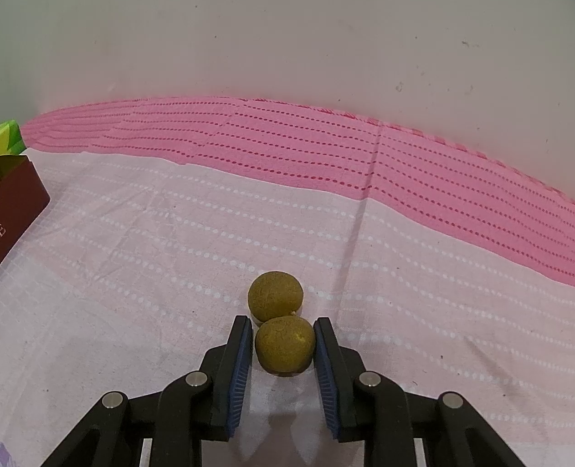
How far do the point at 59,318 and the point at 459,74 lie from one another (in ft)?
1.275

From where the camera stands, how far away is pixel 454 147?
0.828 ft

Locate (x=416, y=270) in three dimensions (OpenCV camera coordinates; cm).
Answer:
(7.5, 2.0, 15.0)

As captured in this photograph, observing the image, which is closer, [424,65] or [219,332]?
[219,332]

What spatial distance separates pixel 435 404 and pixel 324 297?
0.079m

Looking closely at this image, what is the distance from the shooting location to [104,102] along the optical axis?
359 mm

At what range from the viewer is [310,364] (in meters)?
0.106

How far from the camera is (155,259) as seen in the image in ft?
0.495

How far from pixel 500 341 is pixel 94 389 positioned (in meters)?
0.218

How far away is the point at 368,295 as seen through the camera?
13.7cm

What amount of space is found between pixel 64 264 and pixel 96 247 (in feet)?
0.089

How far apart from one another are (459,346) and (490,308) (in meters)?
0.039

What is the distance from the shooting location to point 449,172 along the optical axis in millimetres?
222

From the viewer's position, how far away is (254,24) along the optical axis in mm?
245

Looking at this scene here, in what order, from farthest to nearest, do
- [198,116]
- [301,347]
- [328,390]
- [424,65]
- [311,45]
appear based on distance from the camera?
[198,116], [311,45], [424,65], [301,347], [328,390]

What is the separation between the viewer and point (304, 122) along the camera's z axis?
0.873ft

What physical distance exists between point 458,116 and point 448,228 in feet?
0.524

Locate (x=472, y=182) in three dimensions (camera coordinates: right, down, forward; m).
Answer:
(0.171, -0.051, 0.216)

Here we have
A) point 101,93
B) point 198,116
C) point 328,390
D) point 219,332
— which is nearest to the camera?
point 328,390

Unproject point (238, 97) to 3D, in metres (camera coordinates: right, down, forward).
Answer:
(-0.059, -0.168, 0.312)

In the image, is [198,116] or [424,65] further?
[198,116]

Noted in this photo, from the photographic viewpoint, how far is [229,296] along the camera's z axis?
13.7cm

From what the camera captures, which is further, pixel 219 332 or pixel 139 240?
pixel 139 240
